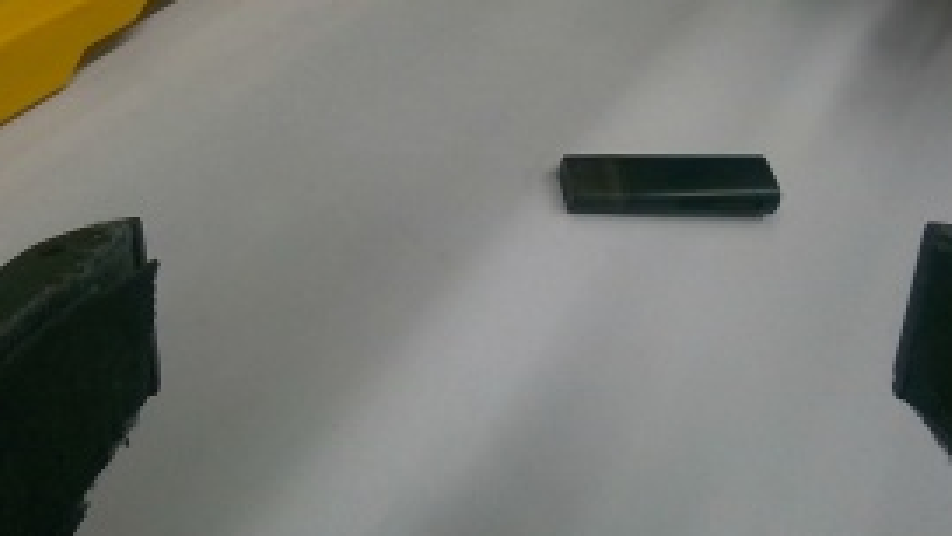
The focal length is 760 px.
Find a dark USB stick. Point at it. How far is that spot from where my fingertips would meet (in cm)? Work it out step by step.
Where the fingertips would meet: pixel (523, 247), depth ~ 11.4 cm
Dark USB stick: pixel (677, 187), depth ~ 21.0 cm
Ahead = object depth - fingertip depth = 21.0 - 11.4 = 9.6 cm
Right of the fingertips ~ 5.1 cm
Down from the fingertips ~ -1.0 cm
Distance = sqrt(ahead**2 + right**2 + down**2) = sqrt(9.6**2 + 5.1**2 + (-1.0)**2) = 10.9 cm
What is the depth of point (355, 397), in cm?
16.9
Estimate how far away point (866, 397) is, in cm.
18.9
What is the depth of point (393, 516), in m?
0.155
